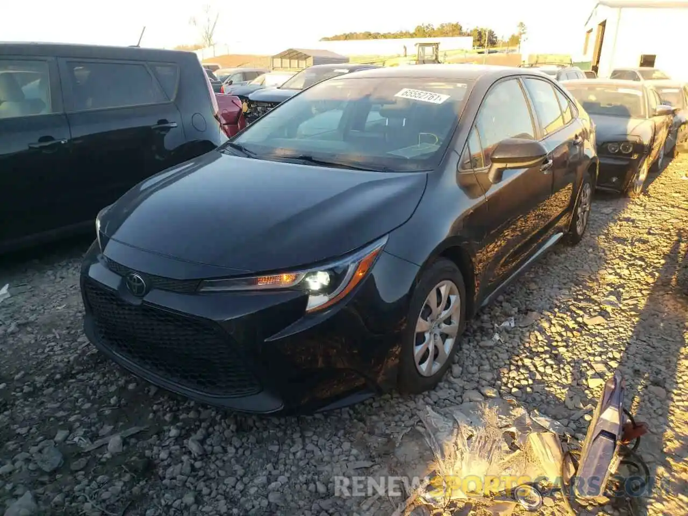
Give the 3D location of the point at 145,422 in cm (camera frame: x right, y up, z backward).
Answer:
(-99, -82, -260)

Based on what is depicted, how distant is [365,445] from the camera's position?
8.05 ft

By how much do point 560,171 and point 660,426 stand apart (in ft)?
6.72

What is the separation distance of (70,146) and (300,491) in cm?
333

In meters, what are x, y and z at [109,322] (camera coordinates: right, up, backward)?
(-1.12, -0.31, -2.49)

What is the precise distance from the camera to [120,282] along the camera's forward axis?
92.7 inches

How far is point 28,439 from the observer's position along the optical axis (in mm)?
2484

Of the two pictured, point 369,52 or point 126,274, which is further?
point 369,52

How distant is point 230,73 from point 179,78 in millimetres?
19012

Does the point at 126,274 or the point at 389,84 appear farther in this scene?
the point at 389,84

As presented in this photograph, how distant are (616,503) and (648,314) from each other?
1.96 metres

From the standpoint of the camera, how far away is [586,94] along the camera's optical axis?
25.9 ft

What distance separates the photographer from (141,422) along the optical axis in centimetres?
260

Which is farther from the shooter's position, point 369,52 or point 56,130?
point 369,52

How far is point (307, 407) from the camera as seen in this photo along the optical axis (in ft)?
7.32

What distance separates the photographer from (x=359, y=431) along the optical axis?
8.34 feet

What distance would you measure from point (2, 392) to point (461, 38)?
70.2 metres

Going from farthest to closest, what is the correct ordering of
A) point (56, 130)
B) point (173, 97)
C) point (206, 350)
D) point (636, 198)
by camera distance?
1. point (636, 198)
2. point (173, 97)
3. point (56, 130)
4. point (206, 350)

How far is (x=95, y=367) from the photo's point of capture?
9.83 ft

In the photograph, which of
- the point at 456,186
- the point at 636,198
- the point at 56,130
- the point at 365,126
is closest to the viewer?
the point at 456,186

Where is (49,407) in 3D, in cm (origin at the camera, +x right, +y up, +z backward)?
(-152, -77, -269)

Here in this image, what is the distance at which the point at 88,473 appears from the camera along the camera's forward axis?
90.7 inches

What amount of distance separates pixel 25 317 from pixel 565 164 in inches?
162
